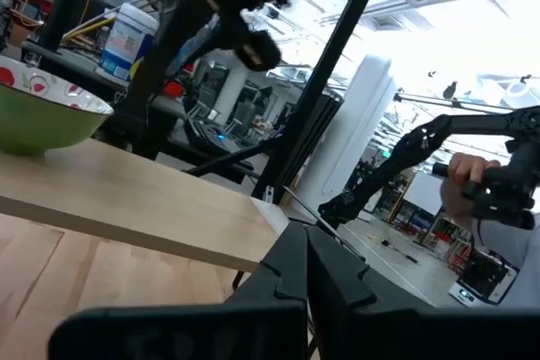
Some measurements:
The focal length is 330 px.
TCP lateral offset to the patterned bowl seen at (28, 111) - left by 20.6 cm
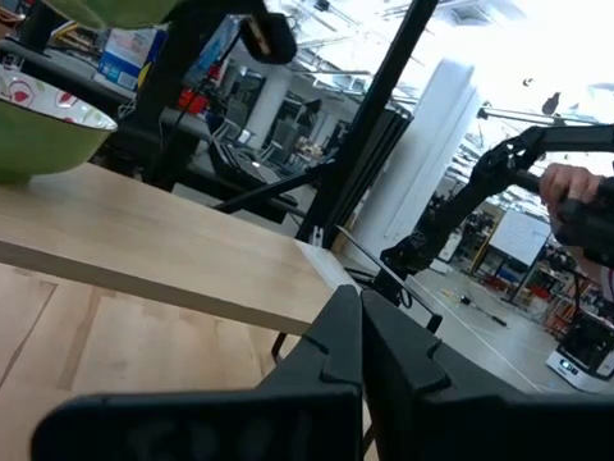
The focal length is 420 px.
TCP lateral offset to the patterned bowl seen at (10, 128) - left by 20.3 cm
